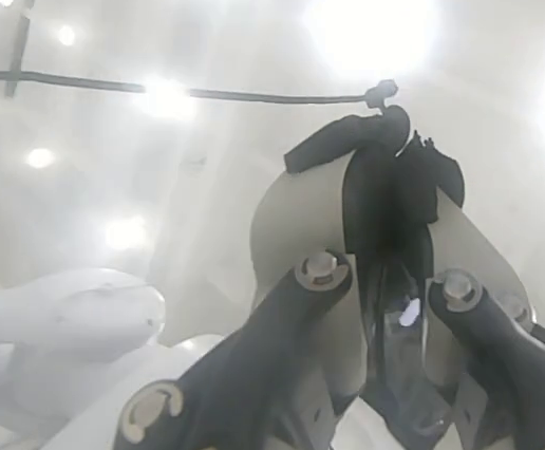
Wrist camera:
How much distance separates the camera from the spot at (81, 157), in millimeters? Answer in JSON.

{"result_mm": 6172}

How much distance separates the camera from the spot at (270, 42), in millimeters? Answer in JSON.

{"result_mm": 4761}

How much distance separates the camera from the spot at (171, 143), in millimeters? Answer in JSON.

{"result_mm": 5431}

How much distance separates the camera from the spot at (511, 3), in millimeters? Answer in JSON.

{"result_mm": 3654}

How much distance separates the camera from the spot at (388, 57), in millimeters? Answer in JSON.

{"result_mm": 4274}

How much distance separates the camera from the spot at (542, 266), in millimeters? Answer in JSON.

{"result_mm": 4002}

